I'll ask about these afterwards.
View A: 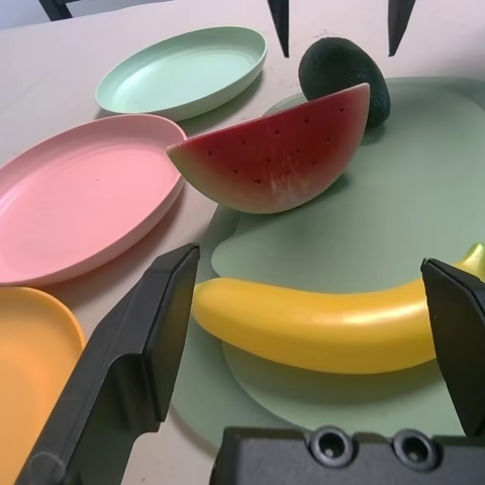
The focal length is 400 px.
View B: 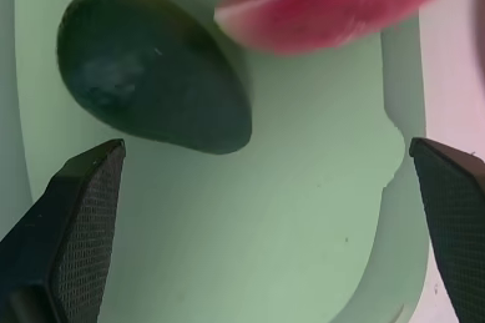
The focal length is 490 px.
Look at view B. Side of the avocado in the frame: left.
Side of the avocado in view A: right.
